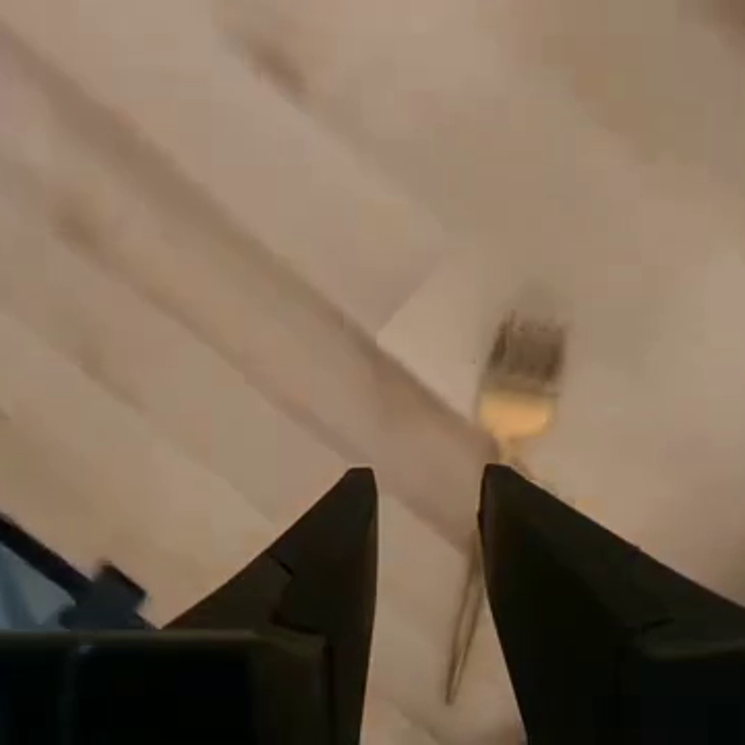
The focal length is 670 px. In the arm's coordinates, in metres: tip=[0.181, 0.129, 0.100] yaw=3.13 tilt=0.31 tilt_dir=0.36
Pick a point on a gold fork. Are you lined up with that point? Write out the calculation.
Gold fork: at (526, 361)
Going straight down, the gripper lands at: (510, 285)
Error right in the picture ≈ 0.007 m
Error up in the picture ≈ -0.024 m
Picture right, in the arm's axes = (cos(yaw), sin(yaw)) = (cos(3.13), sin(3.13)) = (-1.000, 0.012)
Picture up, in the arm's axes = (-sin(yaw), cos(yaw)) = (-0.012, -1.000)
Move = error right × picture right + error up × picture up = 0.007 × (-1.000, 0.012) + (-0.024) × (-0.012, -1.000) = (-0.007, 0.024) m
Target = tip + move = (0.181, 0.129) + (-0.007, 0.024) = (0.174, 0.153) m
Distance to move = √((-0.007)² + 0.024²) = 0.025 m
Lined up (within 0.02 m)? 0.025 ≥ 0.02, so no
